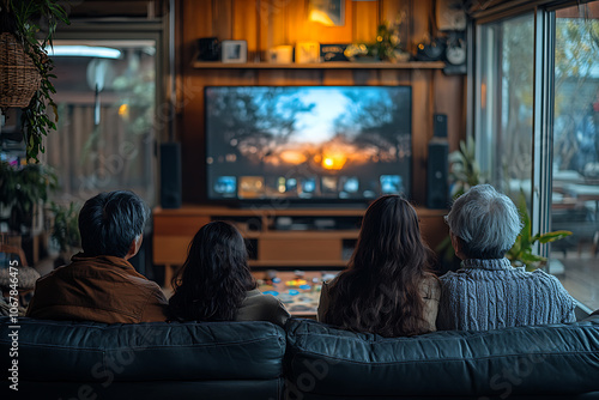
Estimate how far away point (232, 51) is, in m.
5.699
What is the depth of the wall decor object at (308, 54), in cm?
568.8
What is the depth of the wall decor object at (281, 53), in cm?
569.1
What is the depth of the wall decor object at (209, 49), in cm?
567.6
